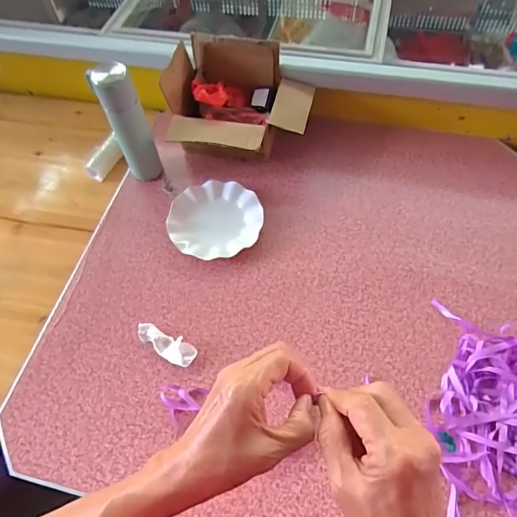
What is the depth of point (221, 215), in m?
0.80
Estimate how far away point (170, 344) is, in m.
0.69
